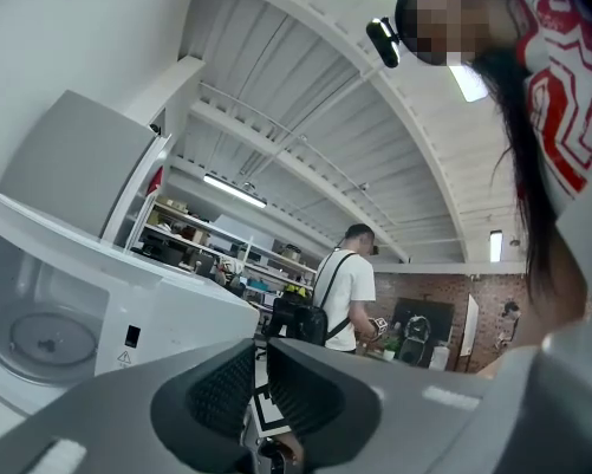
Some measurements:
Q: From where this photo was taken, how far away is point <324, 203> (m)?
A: 3.307 meters.
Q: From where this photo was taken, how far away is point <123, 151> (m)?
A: 0.451 meters.
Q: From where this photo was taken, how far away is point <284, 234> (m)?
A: 4.038 meters.
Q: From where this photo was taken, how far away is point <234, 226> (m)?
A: 3.904 meters.
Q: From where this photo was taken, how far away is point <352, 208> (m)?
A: 2.994 meters.
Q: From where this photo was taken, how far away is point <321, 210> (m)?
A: 3.541 meters.
